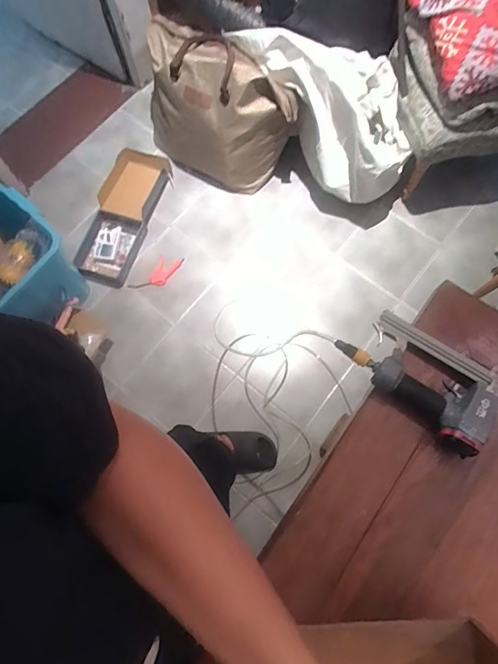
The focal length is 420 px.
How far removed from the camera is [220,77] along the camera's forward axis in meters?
1.369

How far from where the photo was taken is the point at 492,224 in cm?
161.9

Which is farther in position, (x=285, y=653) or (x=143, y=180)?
(x=143, y=180)

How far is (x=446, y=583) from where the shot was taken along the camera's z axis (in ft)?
2.088

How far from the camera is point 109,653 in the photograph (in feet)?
1.149

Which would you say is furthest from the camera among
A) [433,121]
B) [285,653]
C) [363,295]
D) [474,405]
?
[363,295]

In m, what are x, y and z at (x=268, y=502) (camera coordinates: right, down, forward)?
(0.065, 0.556, 1.371)

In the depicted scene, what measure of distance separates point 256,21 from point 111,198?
81.3 centimetres

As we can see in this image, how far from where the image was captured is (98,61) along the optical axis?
1972mm

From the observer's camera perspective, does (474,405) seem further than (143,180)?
No

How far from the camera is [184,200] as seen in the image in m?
1.705

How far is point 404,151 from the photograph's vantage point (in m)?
1.449

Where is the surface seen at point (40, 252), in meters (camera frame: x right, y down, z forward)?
(-0.633, -0.241, 1.276)

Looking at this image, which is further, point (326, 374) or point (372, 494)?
point (326, 374)

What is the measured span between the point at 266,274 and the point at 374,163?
52.8 cm

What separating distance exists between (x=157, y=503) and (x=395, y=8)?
1.722 meters

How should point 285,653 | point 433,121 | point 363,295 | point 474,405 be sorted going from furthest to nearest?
point 363,295
point 433,121
point 474,405
point 285,653

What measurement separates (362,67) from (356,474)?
1.284 metres

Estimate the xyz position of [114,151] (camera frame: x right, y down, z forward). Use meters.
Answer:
(-0.588, -0.788, 1.830)

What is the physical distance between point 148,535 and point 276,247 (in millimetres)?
1409

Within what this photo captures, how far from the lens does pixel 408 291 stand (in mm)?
1553

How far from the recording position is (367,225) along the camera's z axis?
64.26 inches

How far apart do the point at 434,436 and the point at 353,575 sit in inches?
9.99
